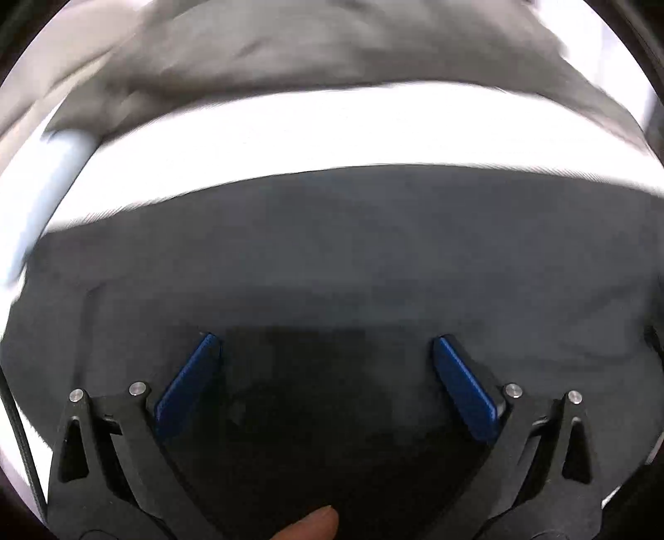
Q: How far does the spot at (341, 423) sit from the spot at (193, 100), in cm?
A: 41.8 cm.
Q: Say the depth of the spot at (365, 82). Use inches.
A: 11.0 in.
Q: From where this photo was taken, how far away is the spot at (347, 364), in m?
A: 0.114 m.
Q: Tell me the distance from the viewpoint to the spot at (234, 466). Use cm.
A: 8.6 cm.
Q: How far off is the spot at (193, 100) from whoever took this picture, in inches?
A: 11.1 in.
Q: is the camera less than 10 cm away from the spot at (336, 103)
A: No.
